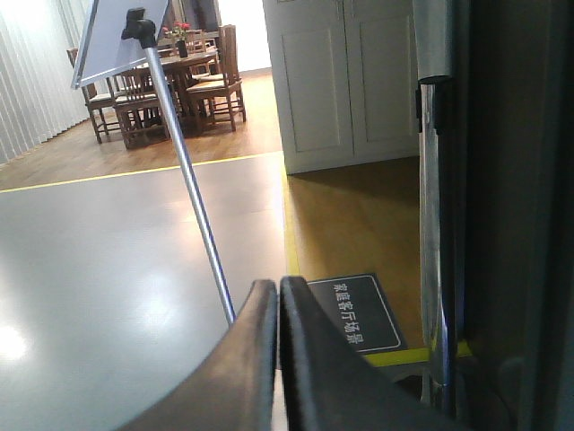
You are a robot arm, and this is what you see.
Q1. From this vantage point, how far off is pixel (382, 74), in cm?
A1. Looks like 279.6cm.

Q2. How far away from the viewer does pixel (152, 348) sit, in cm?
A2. 156.2cm or so.

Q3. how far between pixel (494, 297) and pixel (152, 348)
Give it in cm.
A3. Looks like 111.6cm.

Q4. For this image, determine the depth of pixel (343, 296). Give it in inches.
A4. It's 65.5in away.

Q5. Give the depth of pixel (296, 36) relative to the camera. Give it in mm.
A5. It's 2681mm away.

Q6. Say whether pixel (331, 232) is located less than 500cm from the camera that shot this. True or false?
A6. True

